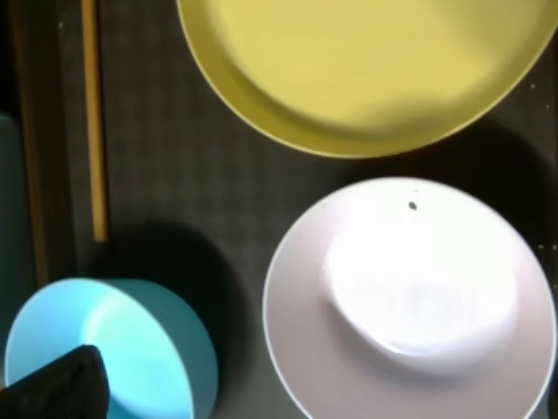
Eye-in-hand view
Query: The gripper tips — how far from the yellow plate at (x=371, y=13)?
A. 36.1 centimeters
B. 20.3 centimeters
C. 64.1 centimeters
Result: B. 20.3 centimeters
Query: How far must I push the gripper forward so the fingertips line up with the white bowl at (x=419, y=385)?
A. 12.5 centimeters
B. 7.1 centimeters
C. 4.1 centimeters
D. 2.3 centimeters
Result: A. 12.5 centimeters
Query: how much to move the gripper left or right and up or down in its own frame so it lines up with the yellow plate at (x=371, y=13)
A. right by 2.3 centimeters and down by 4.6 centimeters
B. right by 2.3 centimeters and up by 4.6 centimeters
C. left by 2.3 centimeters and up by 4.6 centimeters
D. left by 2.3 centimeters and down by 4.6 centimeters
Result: B. right by 2.3 centimeters and up by 4.6 centimeters
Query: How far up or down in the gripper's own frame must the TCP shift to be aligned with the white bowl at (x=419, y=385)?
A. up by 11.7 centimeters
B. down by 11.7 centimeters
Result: B. down by 11.7 centimeters
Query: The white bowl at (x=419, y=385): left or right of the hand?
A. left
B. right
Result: B. right
